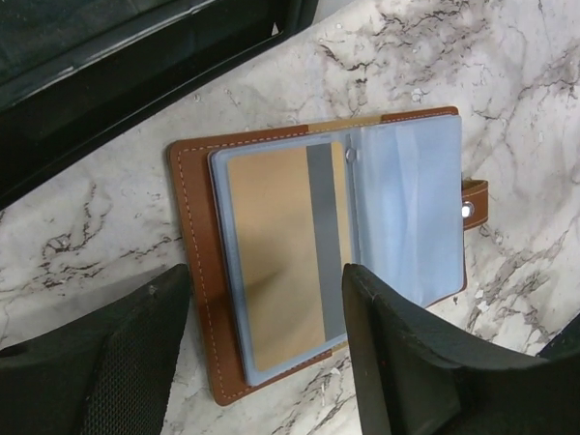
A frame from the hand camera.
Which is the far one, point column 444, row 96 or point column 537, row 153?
point column 537, row 153

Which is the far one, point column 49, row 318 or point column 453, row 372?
point column 49, row 318

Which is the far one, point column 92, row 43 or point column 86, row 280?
point column 86, row 280

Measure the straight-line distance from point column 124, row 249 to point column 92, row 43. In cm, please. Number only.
7.1

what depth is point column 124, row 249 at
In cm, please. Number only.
14.1

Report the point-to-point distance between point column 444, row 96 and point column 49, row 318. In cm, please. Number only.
20.8

